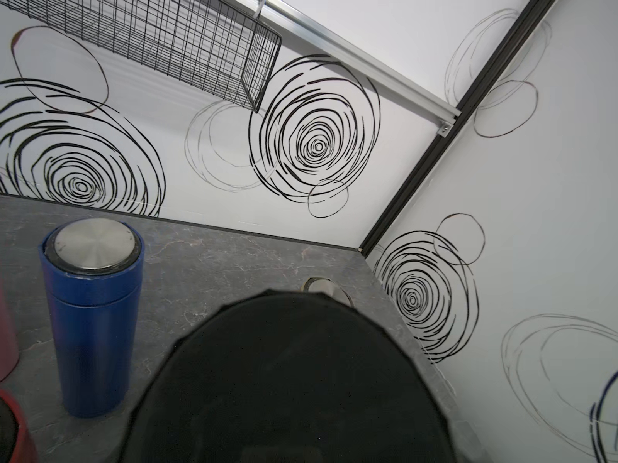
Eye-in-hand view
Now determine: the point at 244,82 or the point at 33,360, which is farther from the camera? the point at 244,82
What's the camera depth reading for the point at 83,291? around 168 millimetres
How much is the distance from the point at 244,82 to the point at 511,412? around 765 millimetres
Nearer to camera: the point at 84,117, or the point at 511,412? the point at 84,117
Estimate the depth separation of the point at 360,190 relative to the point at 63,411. around 483 millimetres
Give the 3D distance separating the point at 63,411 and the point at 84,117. around 435 millimetres
